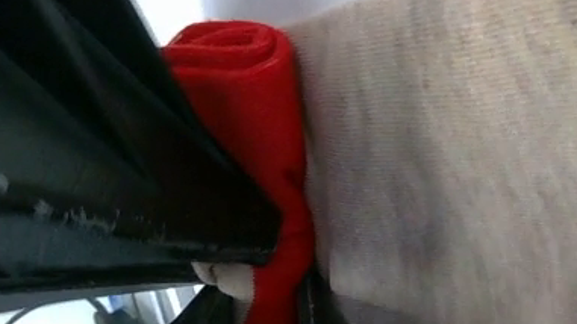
Q: Give me the depth of the red-toed sock seen at [235, 70]. [cm] Answer in a sentence.
A: The depth is 11.5 cm.
Q: If I wanted my jaws lined up with the red-toed sock seen at [235, 70], how far would I slide sideways (cm)? Tell me briefly.
A: Looks like 0.5 cm left.
